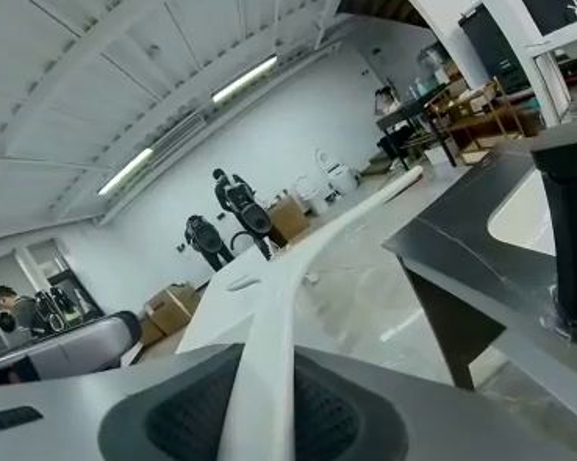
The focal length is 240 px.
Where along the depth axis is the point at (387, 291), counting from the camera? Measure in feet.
5.1 ft.
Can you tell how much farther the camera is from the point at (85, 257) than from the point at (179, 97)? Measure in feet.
1.8 ft.
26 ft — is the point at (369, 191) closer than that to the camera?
Yes.
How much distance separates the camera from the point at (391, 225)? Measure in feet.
7.6 ft.
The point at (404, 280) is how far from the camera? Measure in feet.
5.0 ft.
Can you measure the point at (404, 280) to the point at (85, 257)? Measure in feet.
16.1 ft.
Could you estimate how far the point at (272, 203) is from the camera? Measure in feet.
15.2 ft.
